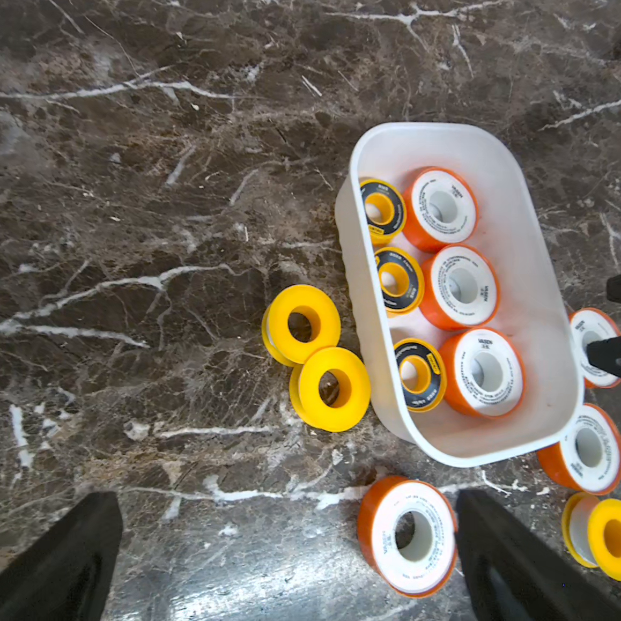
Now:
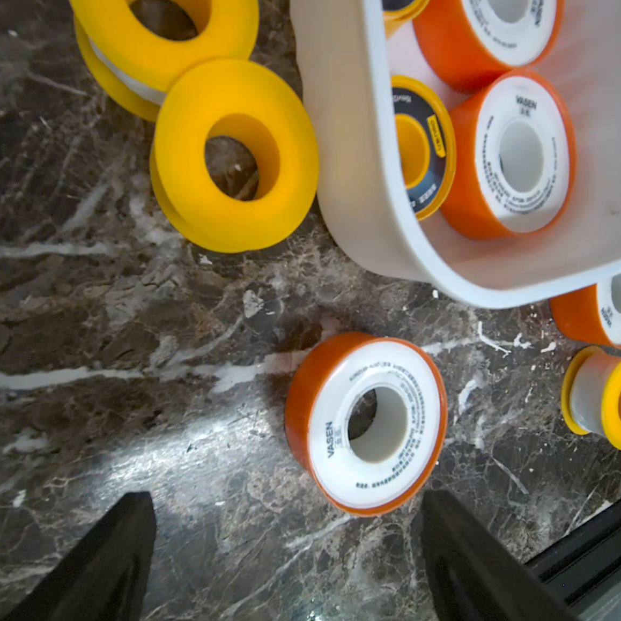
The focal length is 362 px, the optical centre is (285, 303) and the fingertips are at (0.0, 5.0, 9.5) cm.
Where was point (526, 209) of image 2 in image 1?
[495, 401]
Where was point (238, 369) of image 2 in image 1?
[330, 496]
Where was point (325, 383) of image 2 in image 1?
[379, 507]
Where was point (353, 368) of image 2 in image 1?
[395, 498]
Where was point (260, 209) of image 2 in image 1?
[342, 411]
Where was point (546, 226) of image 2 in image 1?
[510, 411]
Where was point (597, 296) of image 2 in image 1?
[562, 454]
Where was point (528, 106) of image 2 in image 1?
[487, 343]
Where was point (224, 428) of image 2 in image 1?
[322, 532]
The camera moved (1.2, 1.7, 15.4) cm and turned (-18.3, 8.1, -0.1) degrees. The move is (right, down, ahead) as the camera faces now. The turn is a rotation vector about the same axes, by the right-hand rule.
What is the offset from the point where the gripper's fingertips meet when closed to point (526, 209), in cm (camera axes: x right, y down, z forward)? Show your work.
In image 1: (495, 401)
Lens distortion: small
With the camera's turn undone = (495, 401) rotated by (18.3, -8.1, 0.1) degrees = (426, 281)
Shift in x = 426 − 526 = -100 px
Pixels from centre = 426 − 285 = 141 px
Depth = (focal length × move right − pixels from centre × move ahead) / shift = (362 × 1.2 − 141 × 15.4) / (-100) = (434.4 − 2171.4) / (-100) = -1737 / (-100) = 17.4 cm
Right of the camera ≈ 11.6 cm
Down from the camera ≈ -4.2 cm
Offset = (right, down, depth) − fingertips = (11.6, -4.2, 17.4) − (0.0, 5.0, 9.5) = (11.6, -9.2, 7.9) cm
Would closing now pinch that exact spot? no
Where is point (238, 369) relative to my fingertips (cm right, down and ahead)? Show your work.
In image 1: (330, 496)
Lens distortion: small
With the camera's turn undone = (330, 496) rotated by (18.3, -8.1, 0.1) degrees = (276, 364)
Shift in x = 276 − 238 = 38 px
Pixels from centre = 276 − 285 = -9 px
Depth = (focal length × move right − pixels from centre × move ahead) / shift = (362 × 1.2 − (-9) × 15.4) / 38 = (434.4 − (-138.6)) / 38 = 573 / 38 = 15.1 cm
Right of the camera ≈ -1.9 cm
Down from the camera ≈ 2.6 cm
Offset = (right, down, depth) − fingertips = (-1.9, 2.6, 15.1) − (0.0, 5.0, 9.5) = (-1.9, -2.4, 5.6) cm
Would closing now pinch that exact spot? no
